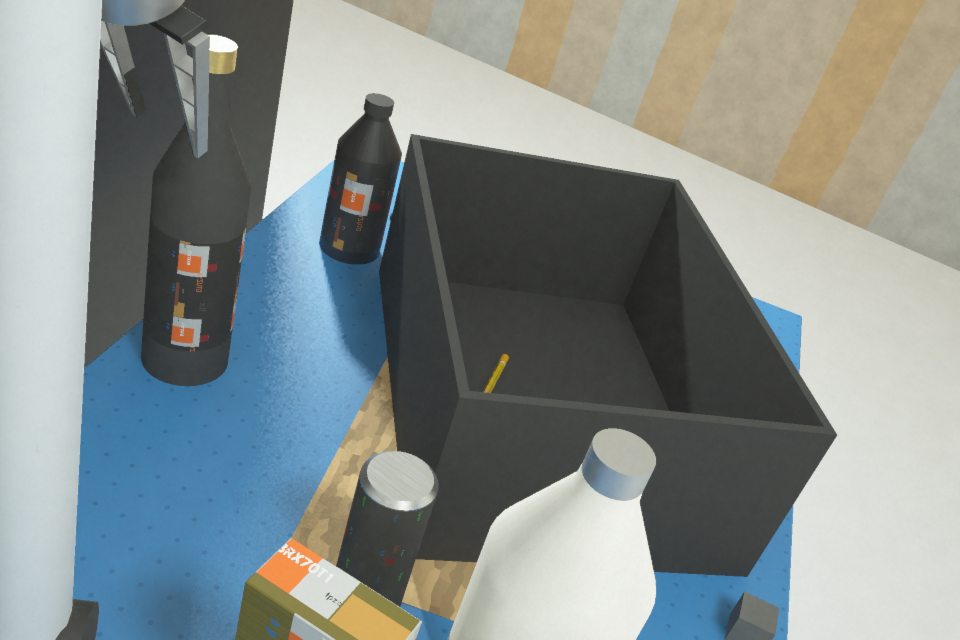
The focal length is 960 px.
**Question:** Which is at a greater distance from the camera, the can at pixel <388, 522> or the block at pixel <752, 619>? Use a full sentence.
**Answer:** Of the can at pixel <388, 522> and the block at pixel <752, 619>, the camera is farther from the block.

**Question:** is the spot at pixel <681, 419> more distant from the lens than the bottle at pixel <362, 185>
**Answer:** No.

**Question:** Which has the larger depth value, the spot at pixel <173, 356> or the spot at pixel <13, 410>? Use a full sentence.
**Answer:** Of the pair the spot at pixel <173, 356> and the spot at pixel <13, 410>, the one farther out is the spot at pixel <173, 356>.

**Question:** distance camera the spot at pixel <307, 129>
Answer in cm. Use a full sentence.
**Answer:** Looking through the camera, the spot at pixel <307, 129> is about 286.5 cm away.

